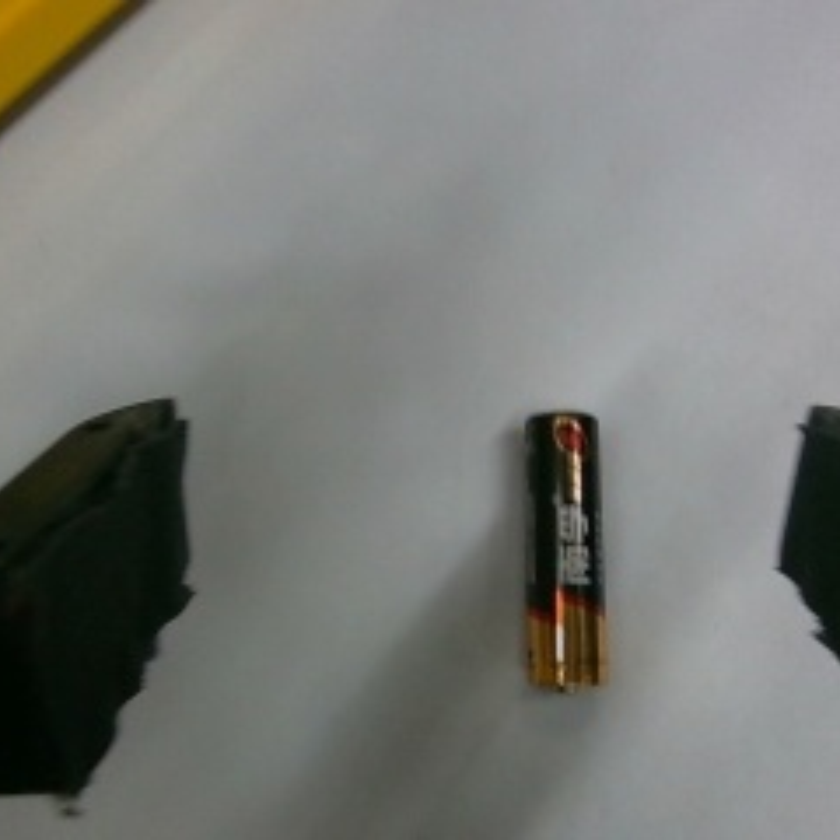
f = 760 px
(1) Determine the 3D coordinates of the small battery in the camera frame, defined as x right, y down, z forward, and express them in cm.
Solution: (2.6, 0.6, 13.8)
